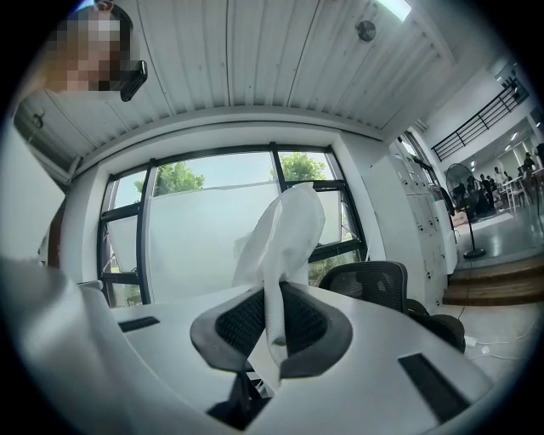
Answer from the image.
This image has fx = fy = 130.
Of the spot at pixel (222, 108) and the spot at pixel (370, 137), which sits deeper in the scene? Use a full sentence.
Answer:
Between the spot at pixel (370, 137) and the spot at pixel (222, 108), the one that lies farther from the camera is the spot at pixel (370, 137).
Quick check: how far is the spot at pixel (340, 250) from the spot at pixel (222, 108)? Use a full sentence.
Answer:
The vector from the spot at pixel (340, 250) to the spot at pixel (222, 108) has a length of 2.20 m.
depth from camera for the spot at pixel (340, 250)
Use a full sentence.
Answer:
Looking through the camera, the spot at pixel (340, 250) is about 1.38 m away.
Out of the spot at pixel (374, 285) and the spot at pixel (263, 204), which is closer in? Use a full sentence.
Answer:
The nearer to the camera, of the spot at pixel (374, 285) and the spot at pixel (263, 204), is the spot at pixel (374, 285).
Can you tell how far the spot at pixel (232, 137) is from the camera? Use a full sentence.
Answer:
The spot at pixel (232, 137) appears at a camera distance of 1.40 m.
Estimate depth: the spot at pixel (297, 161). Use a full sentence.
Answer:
The camera is separated from the spot at pixel (297, 161) by 1.73 m.
